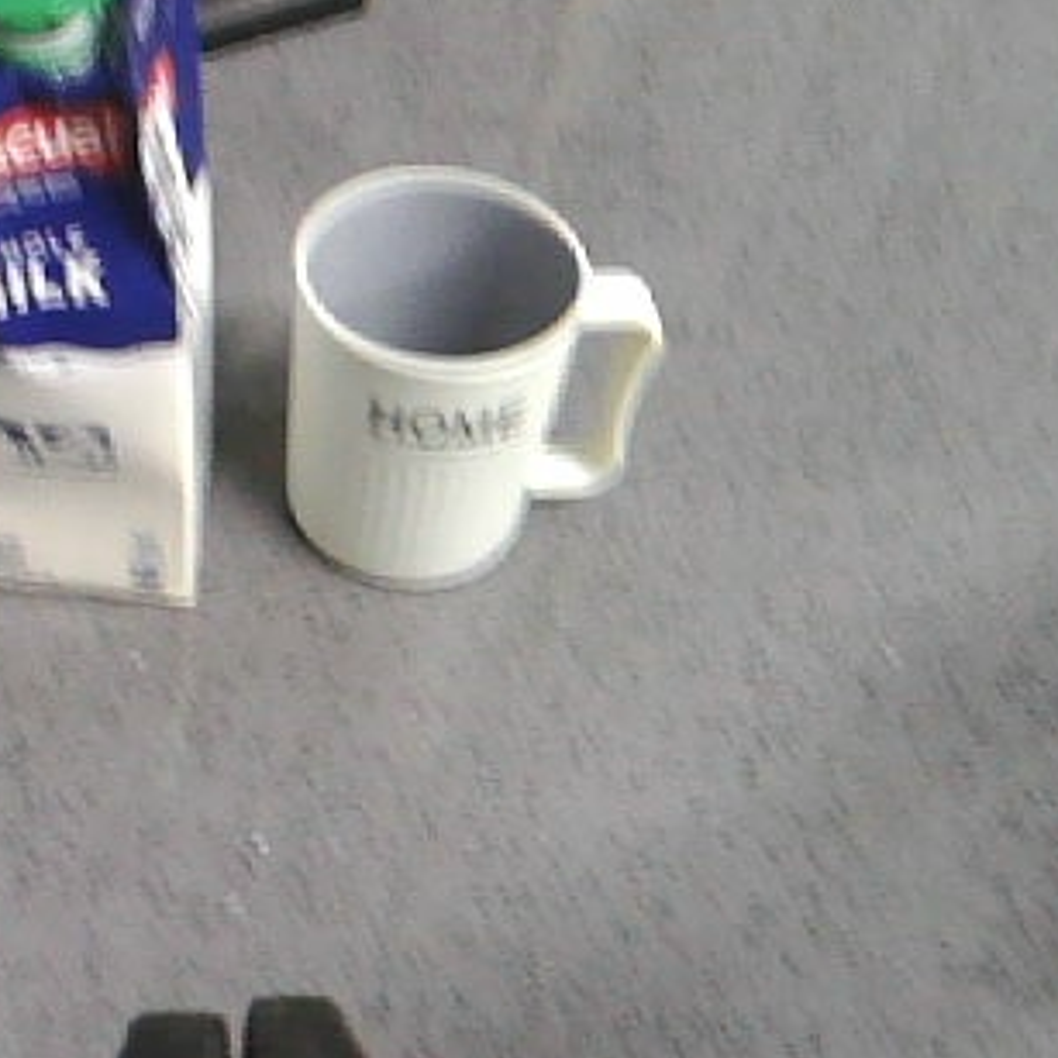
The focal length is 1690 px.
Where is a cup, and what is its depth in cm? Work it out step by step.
Location: (453, 294)
Edge pixels: (469, 576), (483, 176)
Span in pixels = √((483 − 469)² + (576 − 176)²) = 400 px
True span ≈ 11.9 cm
Distance from the camera = focal length × true span / span in pixels = 1690 × 11.9 / 400 = 50.3 cm
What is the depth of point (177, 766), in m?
0.493
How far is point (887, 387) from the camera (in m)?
0.581
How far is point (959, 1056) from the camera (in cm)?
44.6
